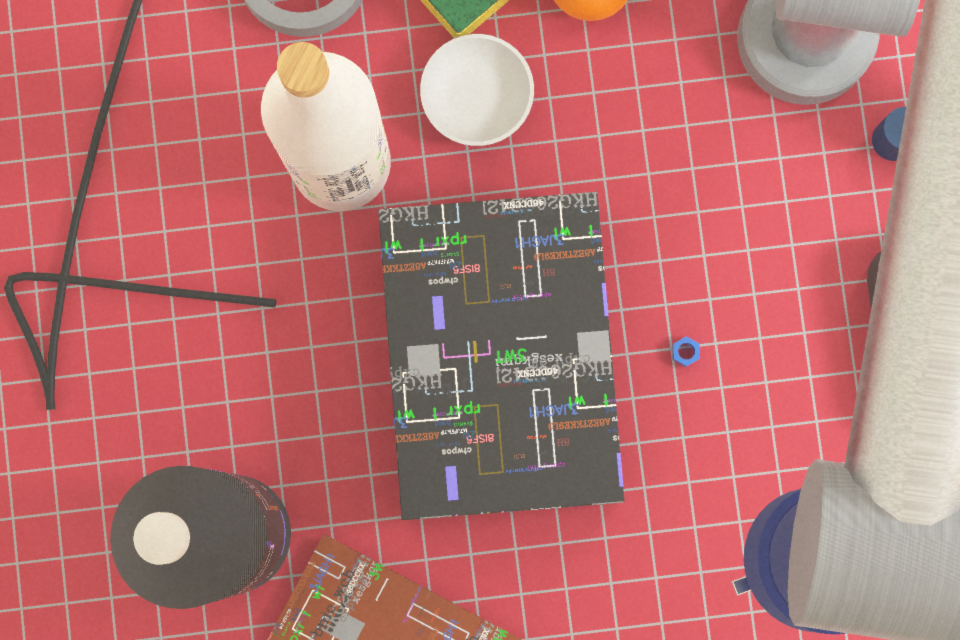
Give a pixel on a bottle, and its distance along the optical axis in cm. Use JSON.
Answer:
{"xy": [326, 127], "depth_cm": 120.4}

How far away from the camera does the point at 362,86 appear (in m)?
1.230

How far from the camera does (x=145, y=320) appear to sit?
4.645 ft

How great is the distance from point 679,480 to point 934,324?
1.905 ft

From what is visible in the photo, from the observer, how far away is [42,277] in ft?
4.636

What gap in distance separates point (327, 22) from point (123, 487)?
378 millimetres

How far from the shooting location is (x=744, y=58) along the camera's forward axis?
1.418 meters

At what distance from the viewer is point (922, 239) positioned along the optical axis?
0.834 meters

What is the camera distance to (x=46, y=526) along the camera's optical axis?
1.400 meters

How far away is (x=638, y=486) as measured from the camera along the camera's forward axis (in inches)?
55.19

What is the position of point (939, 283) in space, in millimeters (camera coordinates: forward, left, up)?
(833, -202, 16)

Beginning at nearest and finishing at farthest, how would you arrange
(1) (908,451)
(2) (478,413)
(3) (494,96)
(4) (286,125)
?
(1) (908,451) → (4) (286,125) → (2) (478,413) → (3) (494,96)

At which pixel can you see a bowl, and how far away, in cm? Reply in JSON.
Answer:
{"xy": [477, 89], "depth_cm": 142.9}

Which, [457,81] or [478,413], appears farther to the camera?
[457,81]

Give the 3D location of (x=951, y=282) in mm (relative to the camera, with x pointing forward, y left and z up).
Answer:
(832, -207, 16)

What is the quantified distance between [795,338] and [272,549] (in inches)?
16.62

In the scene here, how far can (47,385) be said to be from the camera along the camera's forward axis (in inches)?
55.30

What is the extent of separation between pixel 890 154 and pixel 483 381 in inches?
13.85

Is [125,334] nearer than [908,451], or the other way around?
[908,451]
